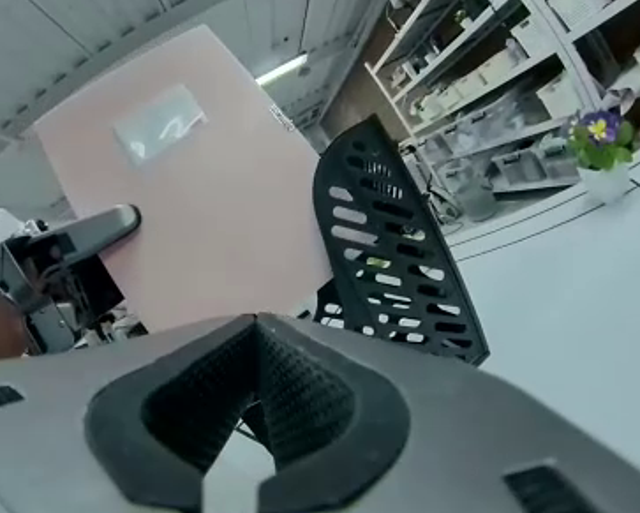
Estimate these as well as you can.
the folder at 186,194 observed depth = 0.221 meters.
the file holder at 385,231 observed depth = 0.261 meters.
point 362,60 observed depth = 3.736 meters.
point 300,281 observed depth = 0.257 meters.
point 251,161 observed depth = 0.239 meters.
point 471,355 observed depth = 0.309 meters.
